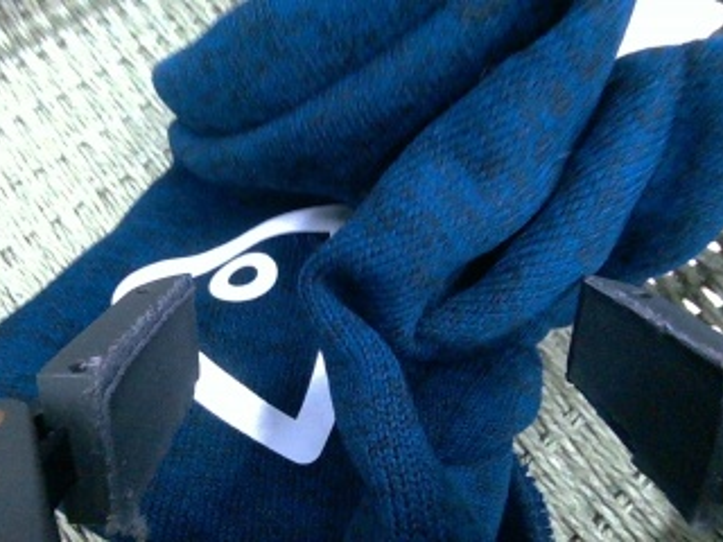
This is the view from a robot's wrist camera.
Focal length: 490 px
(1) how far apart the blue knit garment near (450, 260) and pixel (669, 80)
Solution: 56 millimeters
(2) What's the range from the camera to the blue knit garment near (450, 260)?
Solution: 107 millimeters
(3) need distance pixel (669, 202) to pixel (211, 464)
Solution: 126 millimeters
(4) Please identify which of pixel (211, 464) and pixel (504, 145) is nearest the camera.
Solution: Pixel (504, 145)
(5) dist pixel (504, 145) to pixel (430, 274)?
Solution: 31 millimeters
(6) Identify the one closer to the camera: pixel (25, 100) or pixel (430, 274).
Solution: Pixel (430, 274)
